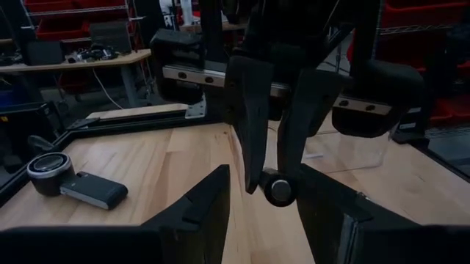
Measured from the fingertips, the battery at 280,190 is 1.2 centimeters away.
